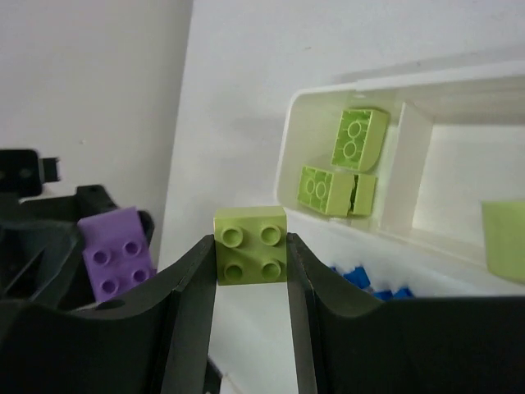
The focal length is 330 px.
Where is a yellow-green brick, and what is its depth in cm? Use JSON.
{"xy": [250, 234], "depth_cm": 14.2}
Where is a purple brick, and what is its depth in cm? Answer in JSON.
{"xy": [117, 258], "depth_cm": 18.2}
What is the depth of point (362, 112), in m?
0.25
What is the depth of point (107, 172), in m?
0.68
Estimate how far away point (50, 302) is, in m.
0.19
